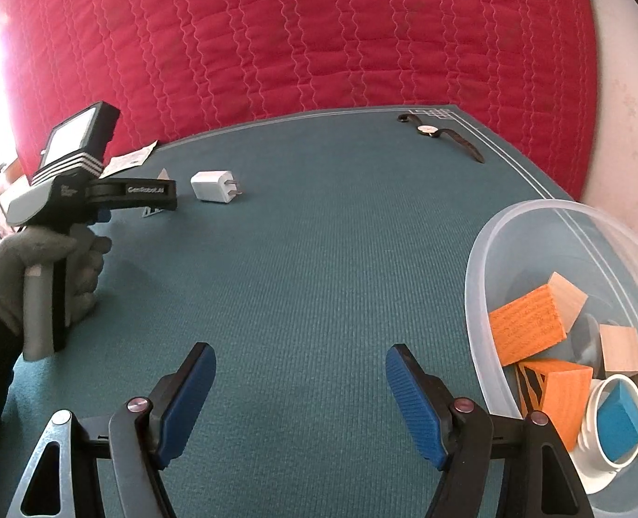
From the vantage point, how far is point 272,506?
87 millimetres

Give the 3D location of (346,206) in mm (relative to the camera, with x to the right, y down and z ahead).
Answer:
(24, -45, 244)

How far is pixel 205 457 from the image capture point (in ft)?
0.344

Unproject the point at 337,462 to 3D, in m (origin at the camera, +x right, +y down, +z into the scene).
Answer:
(0.009, 0.087, 0.101)

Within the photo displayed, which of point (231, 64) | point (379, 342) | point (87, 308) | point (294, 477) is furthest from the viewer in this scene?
point (231, 64)

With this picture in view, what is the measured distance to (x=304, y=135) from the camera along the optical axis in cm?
40.2

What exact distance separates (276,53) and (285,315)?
1.636 ft

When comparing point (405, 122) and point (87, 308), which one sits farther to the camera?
point (405, 122)

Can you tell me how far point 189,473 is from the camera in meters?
0.098

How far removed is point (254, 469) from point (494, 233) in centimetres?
17.7

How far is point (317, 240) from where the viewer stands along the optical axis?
21.5 centimetres

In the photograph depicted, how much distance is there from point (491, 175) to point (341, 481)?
1.007ft

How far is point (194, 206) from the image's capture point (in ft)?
0.945

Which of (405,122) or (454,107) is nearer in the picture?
(405,122)

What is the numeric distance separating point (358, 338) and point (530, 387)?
0.101 meters

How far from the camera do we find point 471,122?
396mm

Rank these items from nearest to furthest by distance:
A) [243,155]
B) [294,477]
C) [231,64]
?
[294,477] < [243,155] < [231,64]

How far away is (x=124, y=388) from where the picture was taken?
134 mm

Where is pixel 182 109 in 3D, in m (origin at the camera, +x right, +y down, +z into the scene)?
(-0.276, -0.316, 0.487)

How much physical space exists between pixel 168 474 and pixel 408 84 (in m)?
0.627

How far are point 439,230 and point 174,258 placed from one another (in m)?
0.218

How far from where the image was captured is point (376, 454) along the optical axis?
0.333 feet
